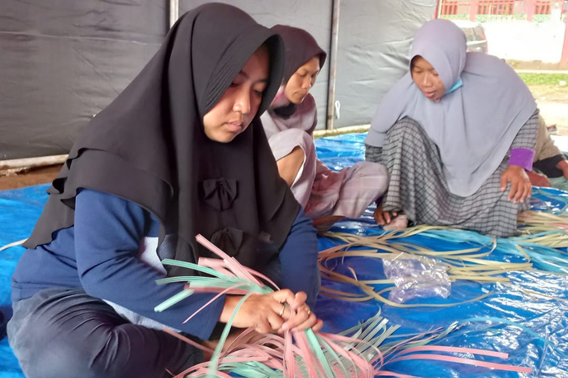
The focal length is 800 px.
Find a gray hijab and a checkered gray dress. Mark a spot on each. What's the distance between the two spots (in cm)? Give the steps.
Gray hijab: pixel (460, 109), depth: about 317.5 cm
Checkered gray dress: pixel (431, 185), depth: about 315.1 cm
Gap in the image plane: about 32.1 cm
Depth gap = 317.5 - 315.1 = 2.4 cm
Distance = sqrt(gap in the image plane^2 + depth gap^2) = sqrt(32.1^2 + 2.4^2) = 32.2 cm
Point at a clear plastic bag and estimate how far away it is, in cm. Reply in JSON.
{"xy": [416, 277], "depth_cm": 266.9}
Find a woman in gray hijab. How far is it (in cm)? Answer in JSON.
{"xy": [455, 137], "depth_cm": 317.5}
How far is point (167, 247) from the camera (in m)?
2.095
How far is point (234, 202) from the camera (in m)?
2.210
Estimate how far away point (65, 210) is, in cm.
207.0
